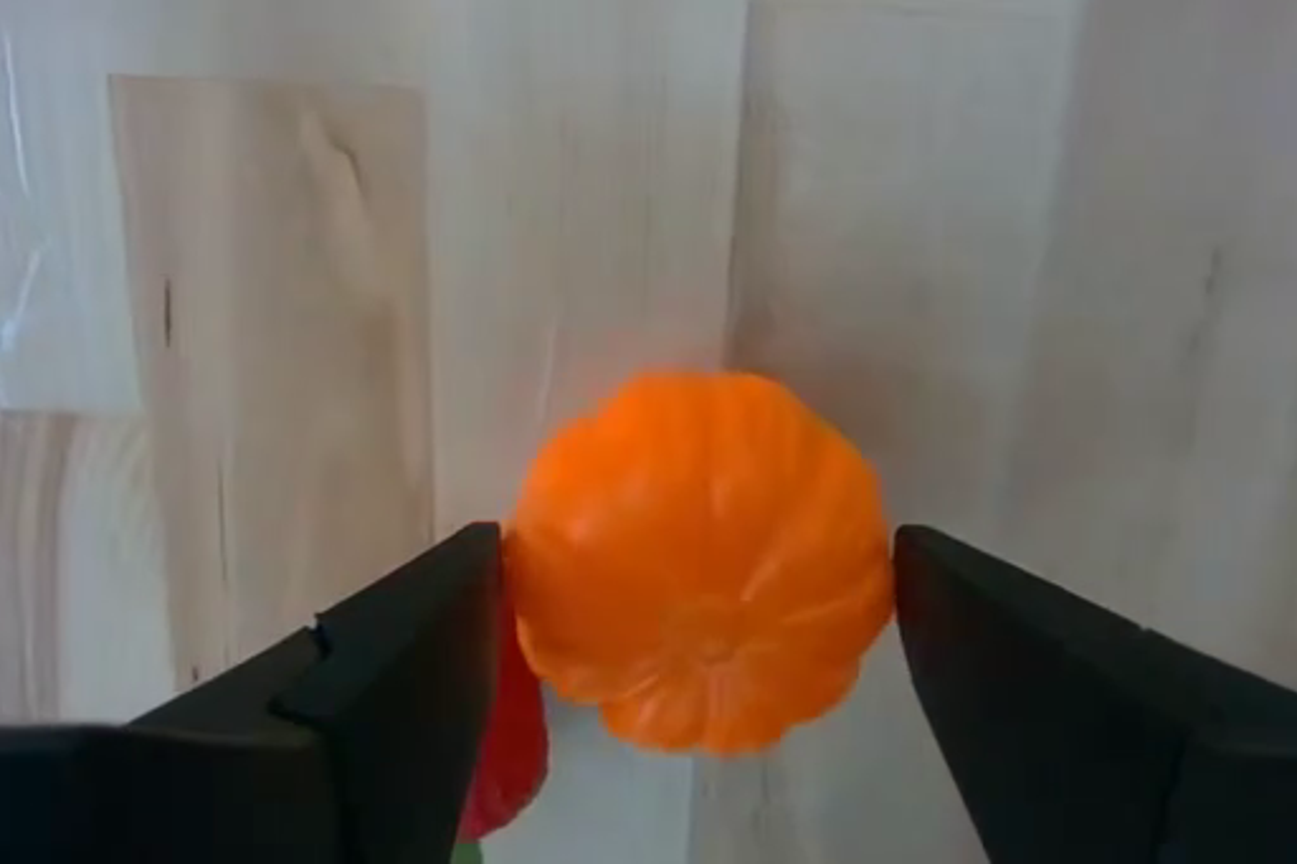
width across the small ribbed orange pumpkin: 0.047 metres.
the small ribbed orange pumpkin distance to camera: 0.098 metres.
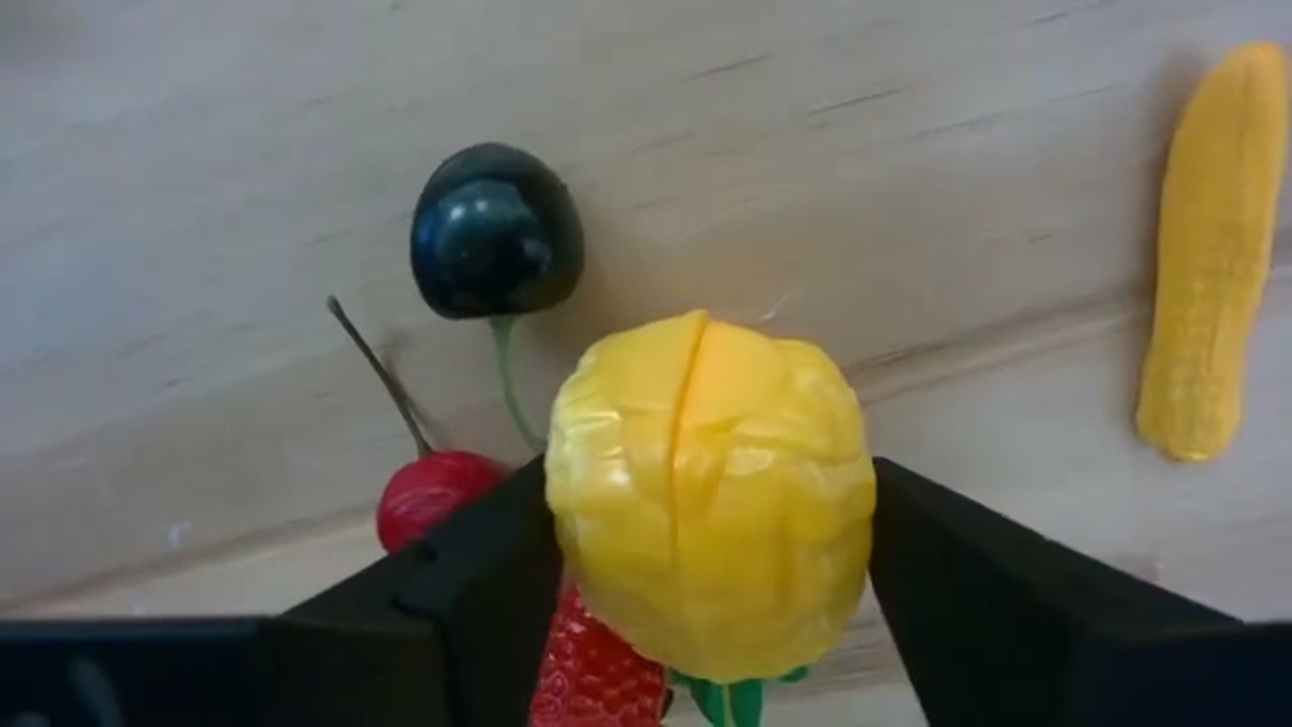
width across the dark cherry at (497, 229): 0.024 metres.
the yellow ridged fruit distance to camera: 0.080 metres.
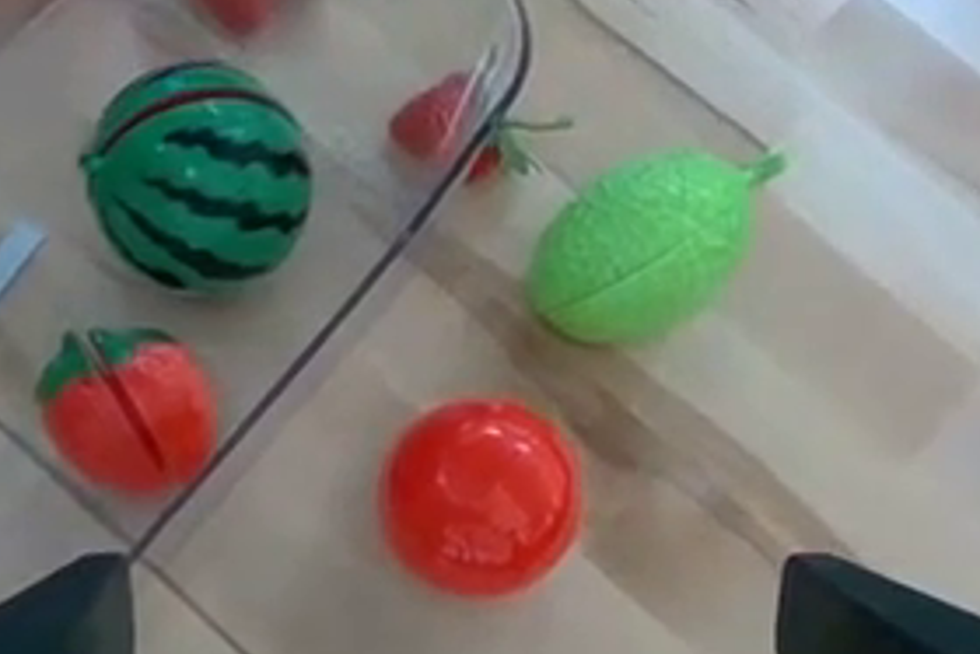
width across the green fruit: 0.046 metres.
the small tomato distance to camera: 0.297 metres.
